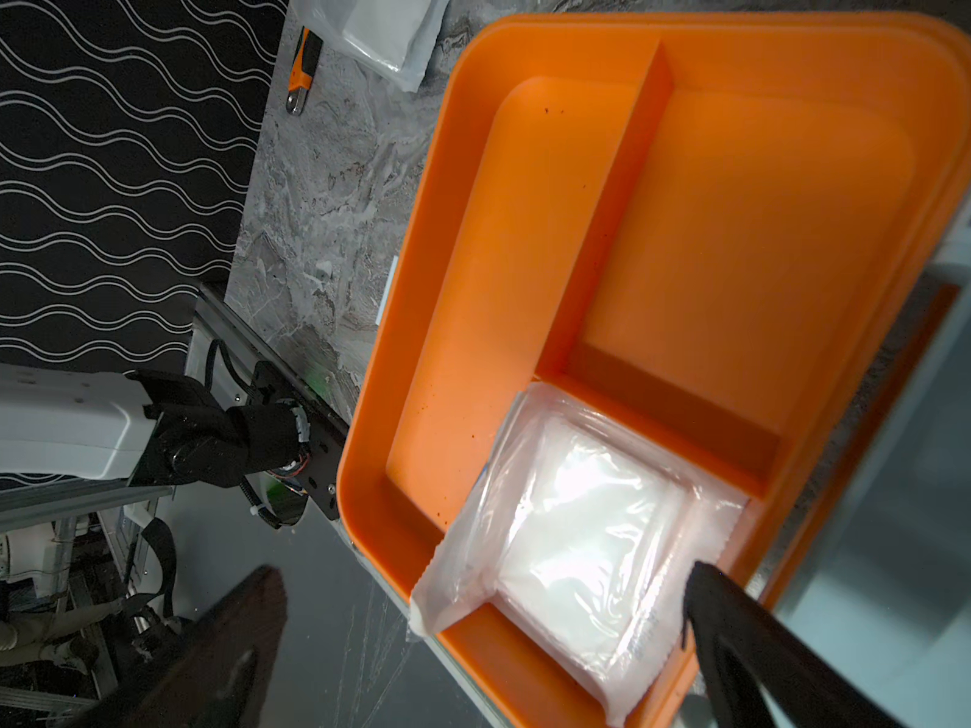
[INFO] EE-frame vertical error the orange tray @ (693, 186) (metres): up by 0.075
[INFO] side offset from the fingertips to the orange tray (metres): right by 0.066
[INFO] the orange tray forward separation from the fingertips along the gripper's axis (metres): 0.082
